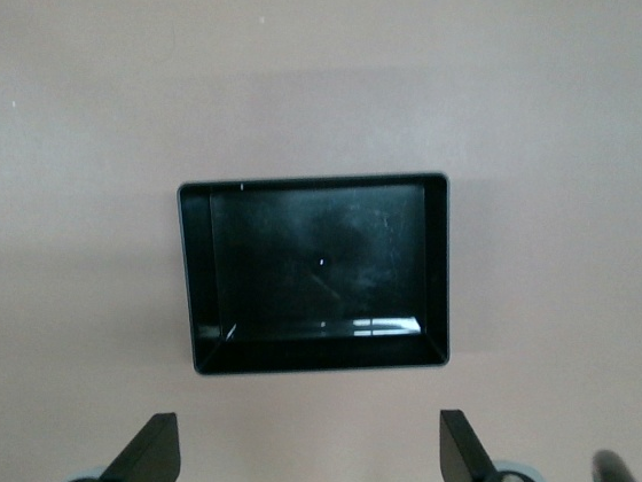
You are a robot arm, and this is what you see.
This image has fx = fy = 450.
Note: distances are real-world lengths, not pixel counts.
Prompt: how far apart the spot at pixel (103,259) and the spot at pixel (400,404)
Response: 48.3 cm.

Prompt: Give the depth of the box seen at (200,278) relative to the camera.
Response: 57.6 cm.

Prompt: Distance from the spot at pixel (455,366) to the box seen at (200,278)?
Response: 38.7 cm.

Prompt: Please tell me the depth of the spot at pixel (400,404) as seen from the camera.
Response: 65.4 cm.

